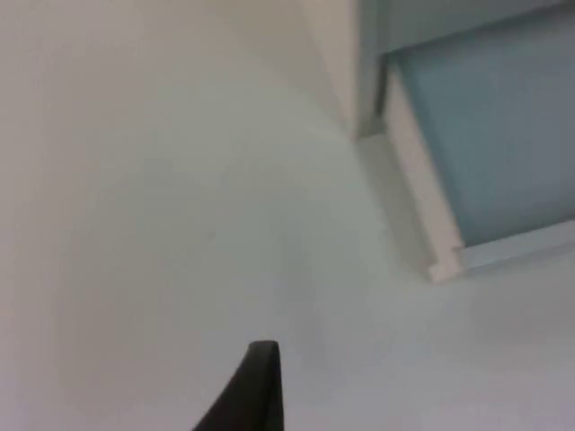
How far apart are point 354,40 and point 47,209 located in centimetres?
26.5

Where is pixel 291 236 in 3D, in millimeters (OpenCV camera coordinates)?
(0, 8, 399)

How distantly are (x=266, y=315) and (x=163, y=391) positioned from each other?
84mm

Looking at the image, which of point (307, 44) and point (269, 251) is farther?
point (307, 44)

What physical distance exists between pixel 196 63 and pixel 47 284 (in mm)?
208

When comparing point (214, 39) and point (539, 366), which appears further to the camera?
point (214, 39)

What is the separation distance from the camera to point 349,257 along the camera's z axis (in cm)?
39.0

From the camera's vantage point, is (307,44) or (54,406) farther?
(307,44)

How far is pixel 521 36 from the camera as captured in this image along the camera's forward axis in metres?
0.391

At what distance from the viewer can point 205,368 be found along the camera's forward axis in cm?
37.3

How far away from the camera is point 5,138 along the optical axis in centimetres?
44.5

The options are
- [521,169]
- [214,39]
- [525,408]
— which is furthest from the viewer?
[214,39]

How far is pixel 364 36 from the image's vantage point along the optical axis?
11.78 inches

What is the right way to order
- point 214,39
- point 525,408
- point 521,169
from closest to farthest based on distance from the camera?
point 525,408 < point 521,169 < point 214,39

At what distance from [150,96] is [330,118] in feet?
0.481

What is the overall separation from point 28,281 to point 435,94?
12.91 inches

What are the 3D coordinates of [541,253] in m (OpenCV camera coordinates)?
(0.171, 0.019, 0.380)

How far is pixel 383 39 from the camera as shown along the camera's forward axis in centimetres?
30.7

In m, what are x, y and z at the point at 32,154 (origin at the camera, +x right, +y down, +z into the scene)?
(-0.204, -0.056, 0.439)

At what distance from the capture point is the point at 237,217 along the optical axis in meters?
0.407

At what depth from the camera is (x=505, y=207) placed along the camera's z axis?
39.3 cm

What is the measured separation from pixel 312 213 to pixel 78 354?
190mm

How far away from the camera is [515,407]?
0.350m
